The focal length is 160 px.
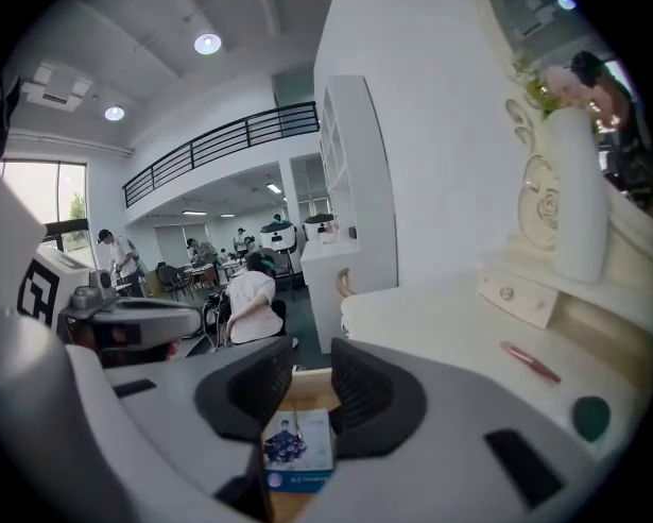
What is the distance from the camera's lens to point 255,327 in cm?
99.9

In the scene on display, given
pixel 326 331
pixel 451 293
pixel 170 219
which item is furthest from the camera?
pixel 170 219

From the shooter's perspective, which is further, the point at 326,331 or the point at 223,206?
the point at 223,206

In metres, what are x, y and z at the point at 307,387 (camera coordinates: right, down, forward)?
(-0.032, 0.239, 0.258)

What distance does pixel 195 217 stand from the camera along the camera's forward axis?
148.22 inches

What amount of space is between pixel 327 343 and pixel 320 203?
3519 millimetres

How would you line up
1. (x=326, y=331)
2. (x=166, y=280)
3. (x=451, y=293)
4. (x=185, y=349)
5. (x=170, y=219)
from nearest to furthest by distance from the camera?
1. (x=451, y=293)
2. (x=326, y=331)
3. (x=185, y=349)
4. (x=166, y=280)
5. (x=170, y=219)

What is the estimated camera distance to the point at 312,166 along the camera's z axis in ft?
11.098

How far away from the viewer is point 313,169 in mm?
3541

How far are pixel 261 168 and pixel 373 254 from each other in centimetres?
306.3

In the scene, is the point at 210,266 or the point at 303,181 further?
the point at 303,181

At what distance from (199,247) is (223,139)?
8.391ft

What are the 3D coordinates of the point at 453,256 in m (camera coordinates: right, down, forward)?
(0.455, -0.017, 0.499)

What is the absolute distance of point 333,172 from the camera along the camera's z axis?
1417 millimetres

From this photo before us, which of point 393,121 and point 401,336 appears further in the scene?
point 393,121

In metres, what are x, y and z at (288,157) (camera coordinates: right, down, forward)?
(-0.703, -1.988, 2.712)

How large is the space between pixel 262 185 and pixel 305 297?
328.3cm

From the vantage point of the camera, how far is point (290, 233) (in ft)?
7.878

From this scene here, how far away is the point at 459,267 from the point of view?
1.569 ft

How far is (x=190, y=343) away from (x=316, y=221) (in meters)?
2.337

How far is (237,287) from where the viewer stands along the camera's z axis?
104.7 cm

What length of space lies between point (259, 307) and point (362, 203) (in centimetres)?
92.8

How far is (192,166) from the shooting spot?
2.539m
